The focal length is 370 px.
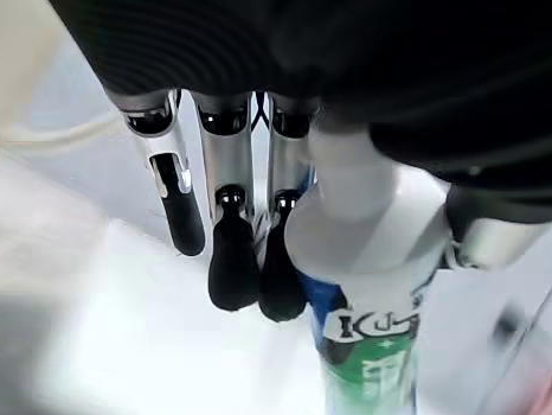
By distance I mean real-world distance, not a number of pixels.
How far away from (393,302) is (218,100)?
0.229 ft

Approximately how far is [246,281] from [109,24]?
0.266 ft

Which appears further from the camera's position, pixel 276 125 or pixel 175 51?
pixel 276 125

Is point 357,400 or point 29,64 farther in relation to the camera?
point 29,64

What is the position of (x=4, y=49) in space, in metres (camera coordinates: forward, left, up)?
(0.417, 0.290, 0.167)

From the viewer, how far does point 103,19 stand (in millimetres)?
70

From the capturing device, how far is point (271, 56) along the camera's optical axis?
7.2 centimetres

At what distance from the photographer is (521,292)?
619 mm

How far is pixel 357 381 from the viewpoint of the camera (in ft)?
0.410

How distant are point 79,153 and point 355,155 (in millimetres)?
448

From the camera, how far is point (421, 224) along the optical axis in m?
0.086

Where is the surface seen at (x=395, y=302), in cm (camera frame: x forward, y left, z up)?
(9.3, -3.0, -2.5)

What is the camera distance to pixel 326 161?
0.081 meters

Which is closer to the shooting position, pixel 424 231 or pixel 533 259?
pixel 424 231

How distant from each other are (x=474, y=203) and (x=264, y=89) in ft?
0.166

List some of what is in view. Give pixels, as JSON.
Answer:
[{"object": "tube", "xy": [366, 313]}]

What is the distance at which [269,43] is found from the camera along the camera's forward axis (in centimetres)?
6.7

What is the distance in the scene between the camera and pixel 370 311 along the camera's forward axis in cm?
9.6
